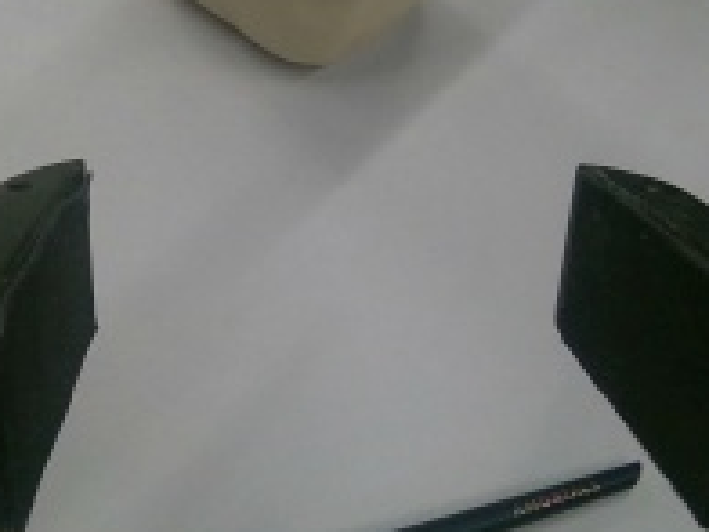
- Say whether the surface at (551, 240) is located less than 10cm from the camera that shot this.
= no
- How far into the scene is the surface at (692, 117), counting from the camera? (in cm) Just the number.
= 28.0
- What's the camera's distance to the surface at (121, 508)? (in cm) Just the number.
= 16.4
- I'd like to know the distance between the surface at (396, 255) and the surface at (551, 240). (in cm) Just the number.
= 4.9
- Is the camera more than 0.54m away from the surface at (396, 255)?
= no
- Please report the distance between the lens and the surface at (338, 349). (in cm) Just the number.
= 19.8
